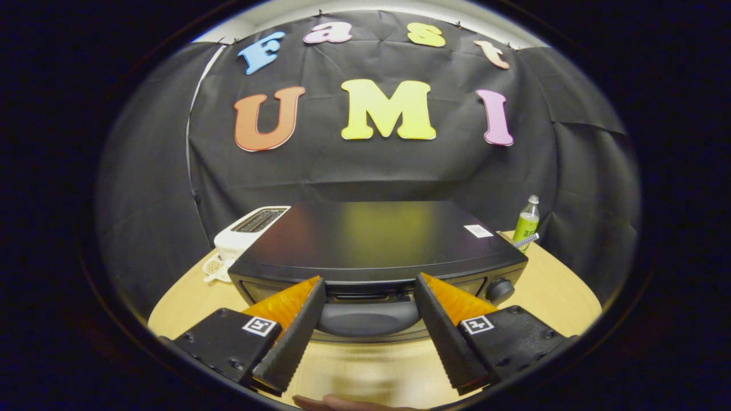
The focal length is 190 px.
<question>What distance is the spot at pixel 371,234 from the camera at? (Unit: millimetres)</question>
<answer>Close to 222 millimetres.</answer>
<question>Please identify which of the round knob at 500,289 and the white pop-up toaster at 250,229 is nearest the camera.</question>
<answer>Going with the round knob.</answer>
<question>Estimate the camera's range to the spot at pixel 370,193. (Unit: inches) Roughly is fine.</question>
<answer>About 27 inches.</answer>
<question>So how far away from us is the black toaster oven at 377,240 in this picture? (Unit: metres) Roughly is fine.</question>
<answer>Maybe 0.21 metres.</answer>
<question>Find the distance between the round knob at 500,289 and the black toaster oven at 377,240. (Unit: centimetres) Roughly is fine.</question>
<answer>Somewhere around 16 centimetres.</answer>
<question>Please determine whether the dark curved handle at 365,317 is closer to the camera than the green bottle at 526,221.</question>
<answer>Yep</answer>
